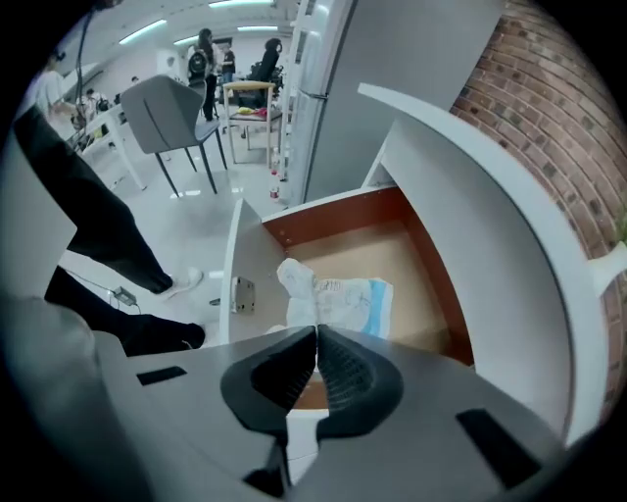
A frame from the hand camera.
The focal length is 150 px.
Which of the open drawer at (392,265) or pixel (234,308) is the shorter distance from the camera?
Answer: pixel (234,308)
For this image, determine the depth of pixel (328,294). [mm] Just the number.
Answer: 135
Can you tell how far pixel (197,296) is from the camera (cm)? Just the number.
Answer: 65.0
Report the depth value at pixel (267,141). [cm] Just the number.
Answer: 104.6
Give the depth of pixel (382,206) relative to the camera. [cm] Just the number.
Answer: 26.8
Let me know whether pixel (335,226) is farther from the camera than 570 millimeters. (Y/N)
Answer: N.
